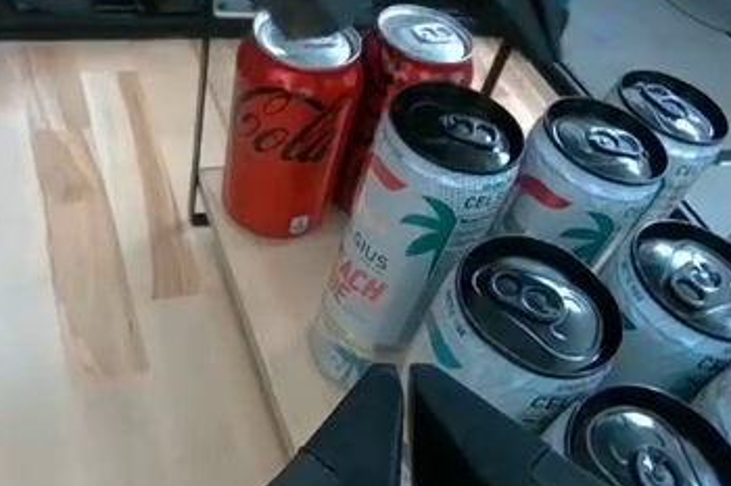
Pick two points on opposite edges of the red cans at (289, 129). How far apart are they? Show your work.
Physical size ≈ 5.9 cm
Edges: (232, 116), (344, 143)
Size in pixels = sqrt((344 - 232)^2 + (143 - 116)^2) = 115 px
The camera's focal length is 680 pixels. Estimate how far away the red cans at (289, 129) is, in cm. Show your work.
Distance from the camera = focal length * physical size / size in pixels = 680 * 5.9 / 115 = 34.9 cm
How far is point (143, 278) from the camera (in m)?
0.428
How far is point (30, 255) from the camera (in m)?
0.419
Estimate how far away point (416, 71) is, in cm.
34.8
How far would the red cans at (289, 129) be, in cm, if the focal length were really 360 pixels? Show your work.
Distance from the camera = focal length * physical size / size in pixels = 360 * 5.9 / 115 = 18.5 cm
